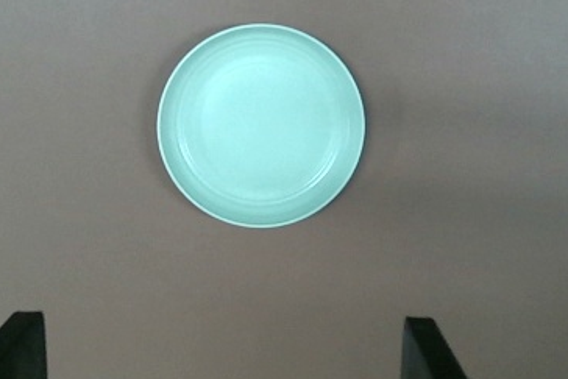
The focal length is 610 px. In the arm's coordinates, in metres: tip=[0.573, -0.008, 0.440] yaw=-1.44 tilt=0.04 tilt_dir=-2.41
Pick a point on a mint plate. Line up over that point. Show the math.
Mint plate: pixel (262, 127)
Spot straight below the gripper: (243, 127)
Error right in the image ~ 0.019 m
Error up in the image ~ 0.000 m
Image right, in the arm's axes = (cos(yaw), sin(yaw)) = (cos(-1.44), sin(-1.44)) = (0.130, -0.991)
Image up, in the arm's axes = (-sin(yaw), cos(yaw)) = (0.991, 0.130)
Move = error right * image right + error up * image up = 0.019 * (0.130, -0.991) + 0.000 * (0.991, 0.130) = (0.002, -0.019) m
Target = tip + move = (0.573, -0.008) + (0.002, -0.019) = (0.575, -0.027) m
Distance to move = sqrt(0.002**2 + (-0.019)**2) = 0.019 m
Lined up before moving (within 0.02 m)? 0.019 < 0.02, so yes
